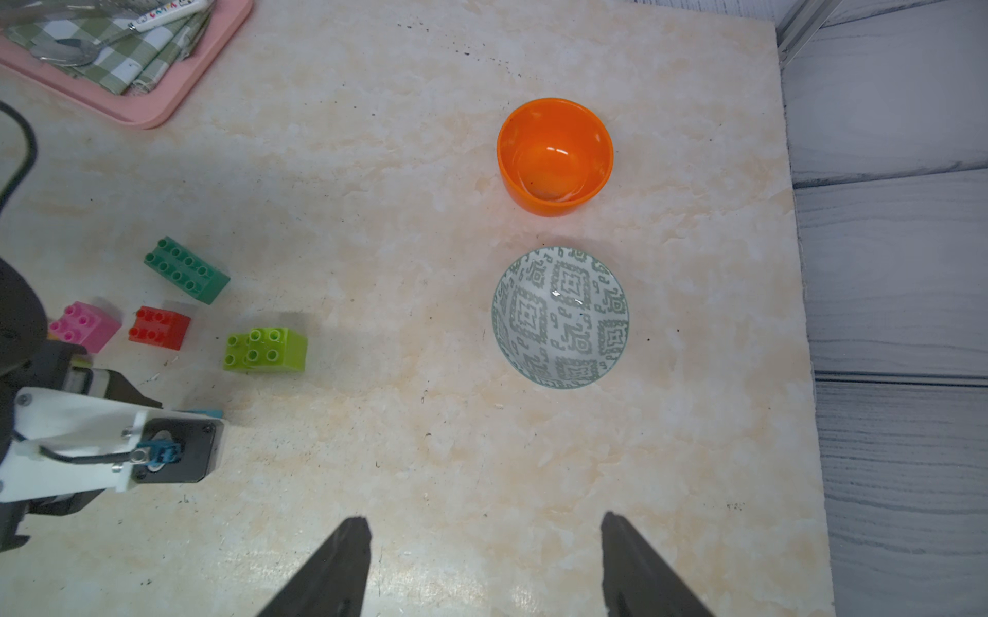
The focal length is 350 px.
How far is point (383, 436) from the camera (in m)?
0.322
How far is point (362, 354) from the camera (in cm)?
33.9
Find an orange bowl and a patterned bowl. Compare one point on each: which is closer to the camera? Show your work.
Orange bowl: at (553, 140), depth: about 38.1 cm
Patterned bowl: at (561, 305), depth: about 33.9 cm
Comparison: 33.9 < 38.1
Closer: patterned bowl
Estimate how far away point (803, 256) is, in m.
0.386
